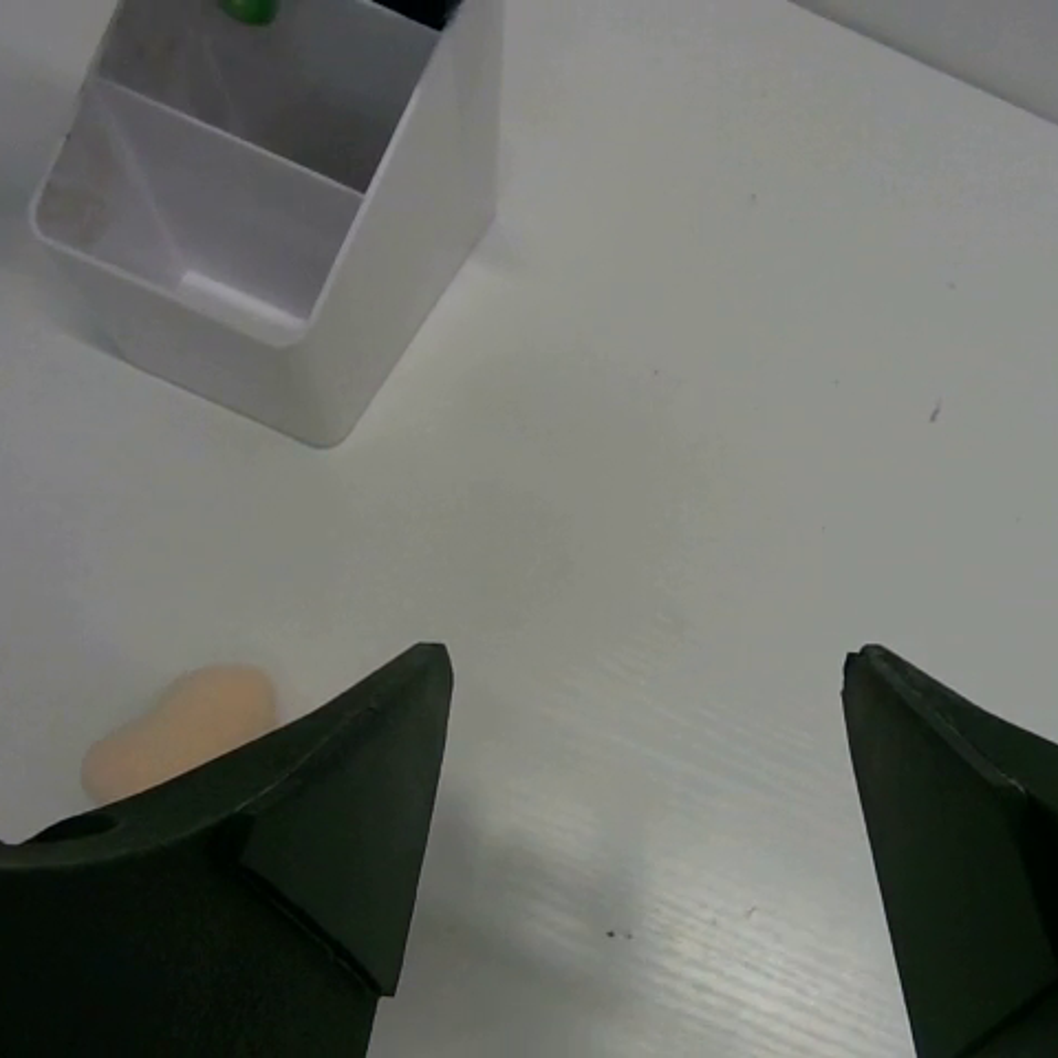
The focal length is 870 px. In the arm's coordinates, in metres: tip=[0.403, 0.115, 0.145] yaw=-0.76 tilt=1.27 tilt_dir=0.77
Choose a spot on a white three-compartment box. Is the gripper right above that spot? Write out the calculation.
White three-compartment box: at (265, 197)
Going straight down, the gripper lands at: (579, 792)
Error right in the picture ≈ -0.114 m
Error up in the picture ≈ 0.175 m
Picture right, in the arm's axes = (cos(yaw), sin(yaw)) = (cos(-0.76), sin(-0.76)) = (0.725, -0.689)
Picture up, in the arm's axes = (-sin(yaw), cos(yaw)) = (0.689, 0.725)
Move = error right · picture right + error up · picture up = -0.114 · (0.725, -0.689) + 0.175 · (0.689, 0.725) = (0.038, 0.205) m
New position = tip + move = (0.403, 0.115) + (0.038, 0.205) = (0.441, 0.320) m
Length of the move = √(0.038² + 0.205²) = 0.208 m
Lined up (within 0.02 m)? 0.208 ≥ 0.02, so no
